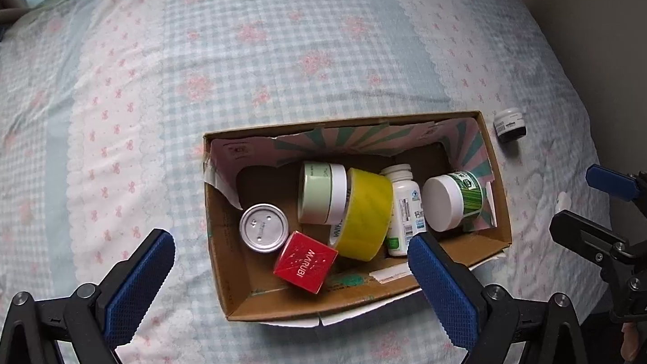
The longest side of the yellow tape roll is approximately 86 millimeters.
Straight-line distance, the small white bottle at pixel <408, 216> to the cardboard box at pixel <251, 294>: 196 millimeters.
